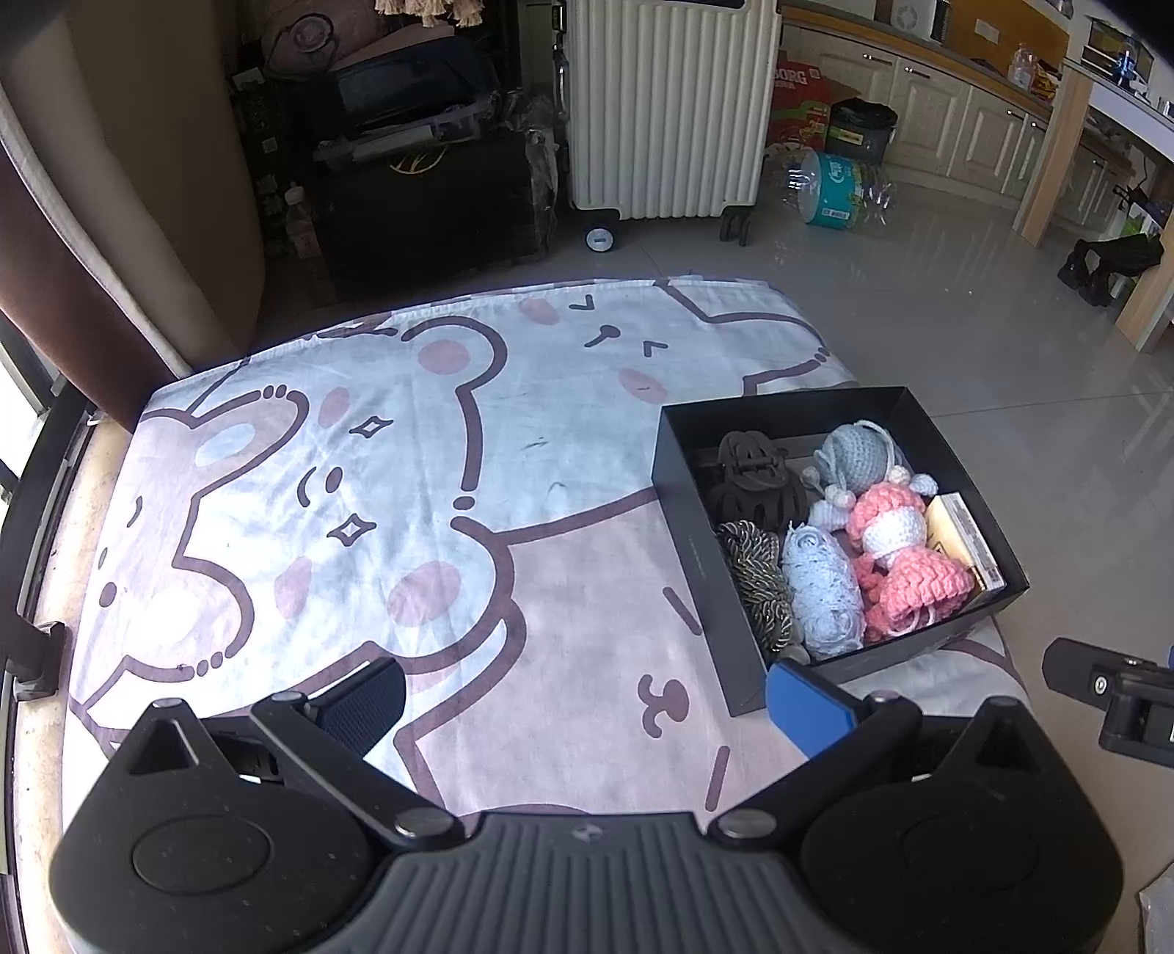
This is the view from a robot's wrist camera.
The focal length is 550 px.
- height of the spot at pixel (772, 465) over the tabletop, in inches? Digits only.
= 1.9
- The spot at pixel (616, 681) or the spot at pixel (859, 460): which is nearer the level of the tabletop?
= spot at pixel (616, 681)
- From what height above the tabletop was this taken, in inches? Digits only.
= 12.0
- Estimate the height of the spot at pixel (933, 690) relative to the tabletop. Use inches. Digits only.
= 0.0
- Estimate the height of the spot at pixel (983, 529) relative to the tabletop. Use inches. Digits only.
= 2.1
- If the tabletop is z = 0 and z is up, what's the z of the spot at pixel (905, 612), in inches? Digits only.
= 1.7
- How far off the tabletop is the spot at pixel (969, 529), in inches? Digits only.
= 2.1
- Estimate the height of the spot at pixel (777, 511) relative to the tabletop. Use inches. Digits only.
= 1.3
